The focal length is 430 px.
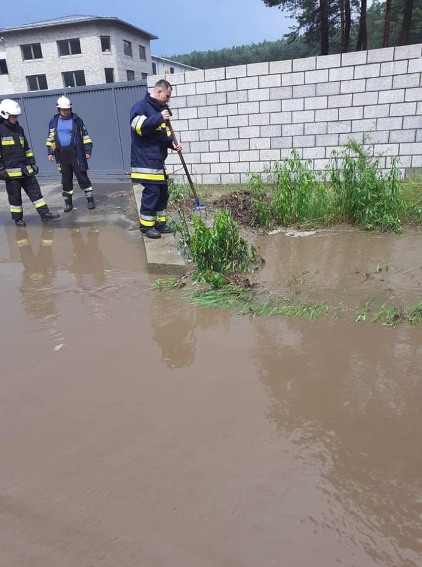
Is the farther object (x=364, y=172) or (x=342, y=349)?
(x=364, y=172)

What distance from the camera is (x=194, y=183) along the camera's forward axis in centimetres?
852

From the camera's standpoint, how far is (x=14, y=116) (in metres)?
6.41

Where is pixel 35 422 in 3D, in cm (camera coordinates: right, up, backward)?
(-98, -78, -244)

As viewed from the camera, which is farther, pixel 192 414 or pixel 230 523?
pixel 192 414

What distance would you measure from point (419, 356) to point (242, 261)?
2.08 meters

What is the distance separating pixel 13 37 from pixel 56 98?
2876cm

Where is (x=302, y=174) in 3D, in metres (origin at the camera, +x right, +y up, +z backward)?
(1.20, 1.43, -5.70)

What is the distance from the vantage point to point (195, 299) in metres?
3.92

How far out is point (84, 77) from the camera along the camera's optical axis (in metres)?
33.6

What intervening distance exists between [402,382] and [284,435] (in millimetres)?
874

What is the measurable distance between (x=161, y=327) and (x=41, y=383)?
1.01m

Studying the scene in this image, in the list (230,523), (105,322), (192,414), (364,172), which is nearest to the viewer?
(230,523)

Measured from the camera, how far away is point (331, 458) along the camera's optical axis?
2.08 metres

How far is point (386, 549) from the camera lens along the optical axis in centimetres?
166

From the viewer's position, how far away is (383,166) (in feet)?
25.3

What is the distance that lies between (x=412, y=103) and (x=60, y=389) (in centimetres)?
721

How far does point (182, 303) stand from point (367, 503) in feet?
7.75

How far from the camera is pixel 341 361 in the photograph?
2.85 meters

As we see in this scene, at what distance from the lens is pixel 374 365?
9.14 ft

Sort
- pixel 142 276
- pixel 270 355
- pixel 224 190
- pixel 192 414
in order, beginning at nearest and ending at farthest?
pixel 192 414, pixel 270 355, pixel 142 276, pixel 224 190

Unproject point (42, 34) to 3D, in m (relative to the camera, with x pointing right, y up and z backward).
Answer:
(-12.73, 18.77, -32.81)

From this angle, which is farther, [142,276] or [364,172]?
[364,172]
